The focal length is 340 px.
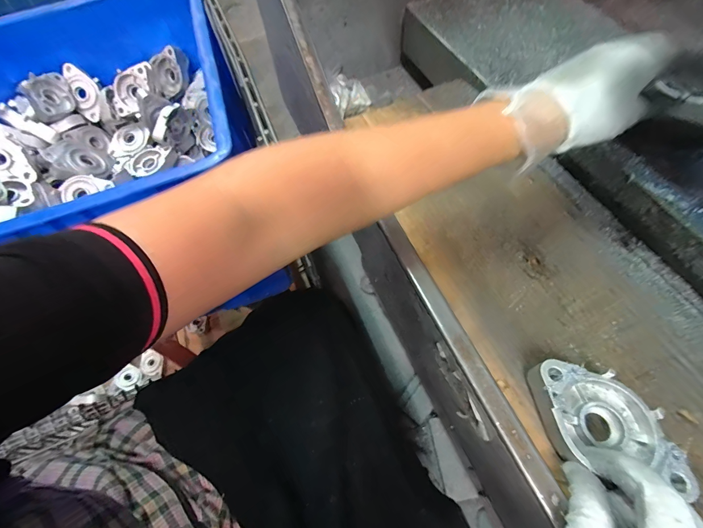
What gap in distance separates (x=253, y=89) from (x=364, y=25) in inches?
13.03

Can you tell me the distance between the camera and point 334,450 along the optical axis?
1.639ft

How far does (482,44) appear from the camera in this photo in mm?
514

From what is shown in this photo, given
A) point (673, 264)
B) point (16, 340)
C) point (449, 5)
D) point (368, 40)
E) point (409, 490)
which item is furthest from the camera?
point (368, 40)

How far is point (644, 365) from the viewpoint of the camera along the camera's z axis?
26.1 centimetres

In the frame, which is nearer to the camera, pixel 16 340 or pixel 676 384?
pixel 16 340

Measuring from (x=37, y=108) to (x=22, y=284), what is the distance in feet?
1.985

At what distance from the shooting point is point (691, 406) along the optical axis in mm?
243

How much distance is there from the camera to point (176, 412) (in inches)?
18.17

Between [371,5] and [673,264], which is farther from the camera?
[371,5]

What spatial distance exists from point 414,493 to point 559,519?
0.367 m

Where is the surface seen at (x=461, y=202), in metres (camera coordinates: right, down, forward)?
(0.113, -0.063, 0.348)

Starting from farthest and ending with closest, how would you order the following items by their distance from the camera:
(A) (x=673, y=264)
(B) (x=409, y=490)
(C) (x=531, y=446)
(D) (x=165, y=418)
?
1. (B) (x=409, y=490)
2. (D) (x=165, y=418)
3. (A) (x=673, y=264)
4. (C) (x=531, y=446)

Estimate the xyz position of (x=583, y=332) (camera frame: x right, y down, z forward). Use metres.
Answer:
(0.192, 0.056, 0.280)

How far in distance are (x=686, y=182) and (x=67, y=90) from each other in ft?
2.981

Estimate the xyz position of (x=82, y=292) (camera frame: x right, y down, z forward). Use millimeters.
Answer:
(-140, 15, 177)

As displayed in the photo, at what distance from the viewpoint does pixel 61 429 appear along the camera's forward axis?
0.615 metres

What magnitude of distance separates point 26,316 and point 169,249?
70mm

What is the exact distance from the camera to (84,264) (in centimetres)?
17.3

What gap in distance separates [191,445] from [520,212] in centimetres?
49.3

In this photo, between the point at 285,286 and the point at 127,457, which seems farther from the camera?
the point at 285,286

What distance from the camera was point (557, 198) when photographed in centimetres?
34.1

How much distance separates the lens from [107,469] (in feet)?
1.177
